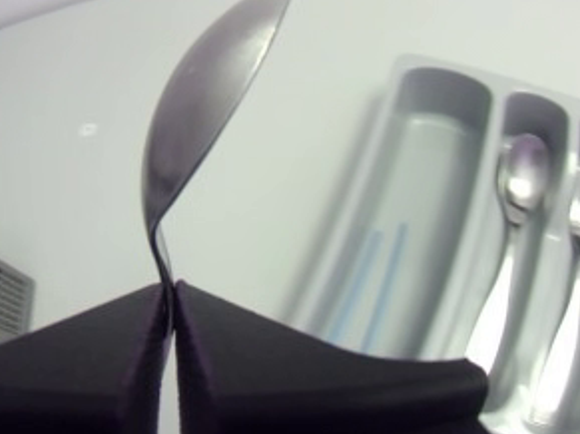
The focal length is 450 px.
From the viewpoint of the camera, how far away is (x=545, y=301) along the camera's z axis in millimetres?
277

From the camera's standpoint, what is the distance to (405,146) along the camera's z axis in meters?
0.37

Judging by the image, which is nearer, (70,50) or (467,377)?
(467,377)

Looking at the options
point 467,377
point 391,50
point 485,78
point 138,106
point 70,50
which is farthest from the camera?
point 70,50

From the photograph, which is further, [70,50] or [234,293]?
[70,50]

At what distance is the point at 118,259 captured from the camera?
1.226 ft

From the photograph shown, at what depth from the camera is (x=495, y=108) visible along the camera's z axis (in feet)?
0.99

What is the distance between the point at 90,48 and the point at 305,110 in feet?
1.05

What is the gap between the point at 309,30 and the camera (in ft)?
1.49

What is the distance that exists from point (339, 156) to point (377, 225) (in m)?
0.07

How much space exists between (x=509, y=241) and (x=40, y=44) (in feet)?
2.11

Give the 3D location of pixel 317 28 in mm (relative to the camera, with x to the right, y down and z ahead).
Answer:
(37, -196, 452)

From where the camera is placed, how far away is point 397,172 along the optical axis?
0.36 m

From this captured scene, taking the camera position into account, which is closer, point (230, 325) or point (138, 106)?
point (230, 325)

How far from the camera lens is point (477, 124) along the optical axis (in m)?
0.35

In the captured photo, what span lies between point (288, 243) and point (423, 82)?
6.58 inches

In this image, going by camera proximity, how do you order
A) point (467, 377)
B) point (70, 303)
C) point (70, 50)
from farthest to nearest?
point (70, 50) > point (70, 303) > point (467, 377)

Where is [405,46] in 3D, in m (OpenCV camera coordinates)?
(0.122, -0.163, 0.419)

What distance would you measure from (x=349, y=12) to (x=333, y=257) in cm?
29.5

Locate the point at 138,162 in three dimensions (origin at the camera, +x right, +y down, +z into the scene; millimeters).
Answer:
(-146, -53, 419)

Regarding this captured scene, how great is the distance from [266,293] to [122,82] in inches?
12.03

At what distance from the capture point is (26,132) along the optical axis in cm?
47.6

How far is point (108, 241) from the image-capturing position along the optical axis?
38.4 cm
